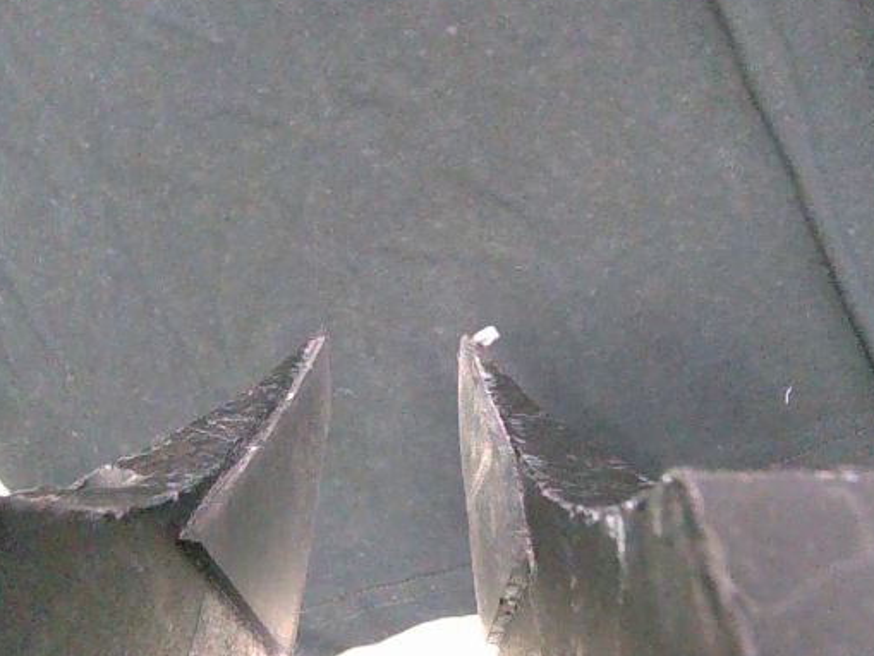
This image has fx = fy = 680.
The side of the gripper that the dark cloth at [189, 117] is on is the left.
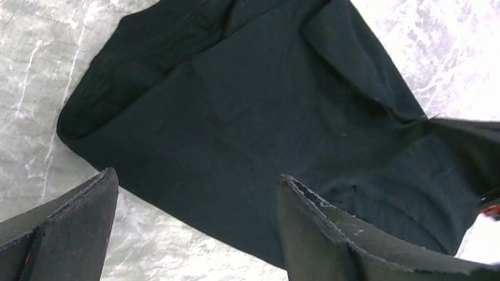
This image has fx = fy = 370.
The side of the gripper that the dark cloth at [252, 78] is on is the right.
